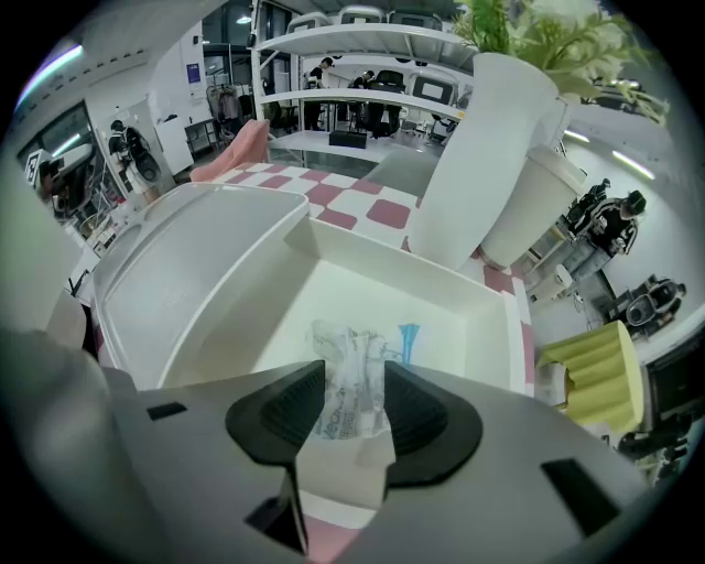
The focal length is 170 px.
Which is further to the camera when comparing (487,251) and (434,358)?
(487,251)

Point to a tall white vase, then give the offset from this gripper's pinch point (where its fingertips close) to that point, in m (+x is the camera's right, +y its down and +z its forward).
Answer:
(485,155), offset (0.126, -0.165, -0.002)

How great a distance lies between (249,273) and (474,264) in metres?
0.30

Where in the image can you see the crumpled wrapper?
[347, 355]

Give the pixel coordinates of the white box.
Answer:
(419, 290)

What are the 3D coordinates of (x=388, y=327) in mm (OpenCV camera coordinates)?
(34, 46, 155)

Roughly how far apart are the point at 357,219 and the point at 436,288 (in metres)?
0.18

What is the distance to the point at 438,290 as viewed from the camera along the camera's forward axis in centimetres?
15.5

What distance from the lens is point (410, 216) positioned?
11.61 inches

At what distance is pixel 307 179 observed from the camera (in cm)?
36.0

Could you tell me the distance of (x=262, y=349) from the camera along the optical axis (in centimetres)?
13.4

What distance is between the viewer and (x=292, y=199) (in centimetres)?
14.7

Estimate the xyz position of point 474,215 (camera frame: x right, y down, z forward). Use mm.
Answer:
(126, -67, 145)

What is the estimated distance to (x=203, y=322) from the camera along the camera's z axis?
0.07 metres

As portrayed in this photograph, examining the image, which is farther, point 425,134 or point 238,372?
point 425,134

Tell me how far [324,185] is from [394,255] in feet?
0.95

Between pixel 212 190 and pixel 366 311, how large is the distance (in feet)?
0.81

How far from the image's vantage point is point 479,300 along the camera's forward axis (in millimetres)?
141

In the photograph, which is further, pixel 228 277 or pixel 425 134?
pixel 425 134

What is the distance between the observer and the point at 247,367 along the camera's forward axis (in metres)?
0.12
